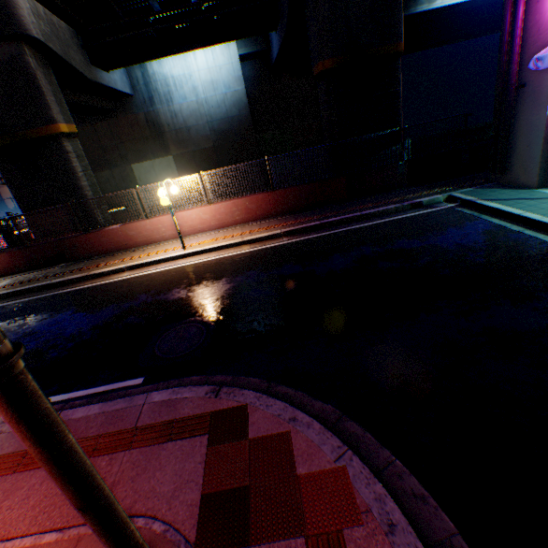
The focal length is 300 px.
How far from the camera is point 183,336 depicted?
6085mm

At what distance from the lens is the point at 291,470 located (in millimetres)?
3153

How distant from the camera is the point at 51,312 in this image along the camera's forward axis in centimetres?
842

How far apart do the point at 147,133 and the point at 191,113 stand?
3.33 metres

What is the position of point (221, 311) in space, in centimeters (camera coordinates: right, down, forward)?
(-118, 81, 665)

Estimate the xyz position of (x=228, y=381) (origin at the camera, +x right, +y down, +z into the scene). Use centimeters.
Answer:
(-72, 165, 472)

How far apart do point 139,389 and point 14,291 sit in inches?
344

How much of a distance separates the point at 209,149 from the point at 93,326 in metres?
16.9

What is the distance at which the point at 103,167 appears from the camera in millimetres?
20604

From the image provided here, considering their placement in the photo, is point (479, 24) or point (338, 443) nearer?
point (338, 443)

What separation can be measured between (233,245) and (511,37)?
971 cm

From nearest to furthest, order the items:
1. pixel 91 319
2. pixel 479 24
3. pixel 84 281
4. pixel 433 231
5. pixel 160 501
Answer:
1. pixel 160 501
2. pixel 91 319
3. pixel 433 231
4. pixel 84 281
5. pixel 479 24

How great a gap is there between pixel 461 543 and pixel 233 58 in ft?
75.6

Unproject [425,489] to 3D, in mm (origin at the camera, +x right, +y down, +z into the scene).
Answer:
(1445, 2044, 2987)

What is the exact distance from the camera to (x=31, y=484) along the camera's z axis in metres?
3.55

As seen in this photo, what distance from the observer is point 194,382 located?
4.83m

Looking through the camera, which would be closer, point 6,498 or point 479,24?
point 6,498

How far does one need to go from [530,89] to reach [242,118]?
1601 cm

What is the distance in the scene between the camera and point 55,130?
37.0 ft

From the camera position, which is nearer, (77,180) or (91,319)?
(91,319)

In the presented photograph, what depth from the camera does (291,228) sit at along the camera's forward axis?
10.2 metres

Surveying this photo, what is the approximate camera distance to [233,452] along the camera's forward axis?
136 inches

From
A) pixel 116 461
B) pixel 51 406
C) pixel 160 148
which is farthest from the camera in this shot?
pixel 160 148
